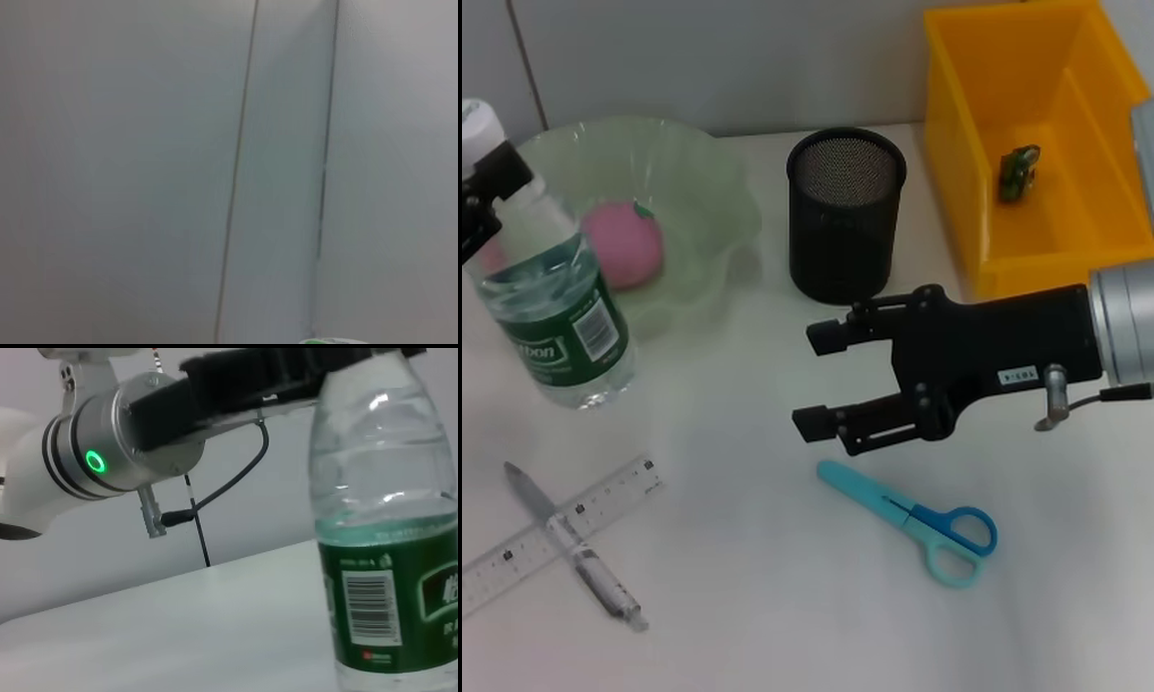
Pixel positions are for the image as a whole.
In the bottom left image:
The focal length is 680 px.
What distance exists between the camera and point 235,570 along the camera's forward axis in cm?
76.3

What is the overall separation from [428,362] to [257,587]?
320 mm

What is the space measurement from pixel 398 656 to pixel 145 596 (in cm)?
48.0

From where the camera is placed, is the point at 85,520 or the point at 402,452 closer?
the point at 402,452

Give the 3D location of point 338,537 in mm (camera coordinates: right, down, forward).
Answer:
(48, 7, 297)

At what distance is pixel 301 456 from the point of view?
790 millimetres

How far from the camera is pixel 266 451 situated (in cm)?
78.0

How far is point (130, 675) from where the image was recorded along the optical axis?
585 mm

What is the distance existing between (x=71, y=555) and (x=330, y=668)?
35.9 cm

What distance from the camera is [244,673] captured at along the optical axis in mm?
548

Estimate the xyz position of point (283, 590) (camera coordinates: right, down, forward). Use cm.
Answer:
(5.4, 7.1, 68.4)

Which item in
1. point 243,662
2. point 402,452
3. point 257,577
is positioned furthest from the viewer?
point 257,577

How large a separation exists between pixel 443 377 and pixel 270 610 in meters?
0.346

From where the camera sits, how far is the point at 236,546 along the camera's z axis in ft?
2.662

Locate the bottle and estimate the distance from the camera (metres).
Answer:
[393, 574], 0.288 metres

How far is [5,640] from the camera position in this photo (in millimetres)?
710

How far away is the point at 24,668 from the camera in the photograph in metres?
0.642

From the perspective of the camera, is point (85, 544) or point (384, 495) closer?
point (384, 495)
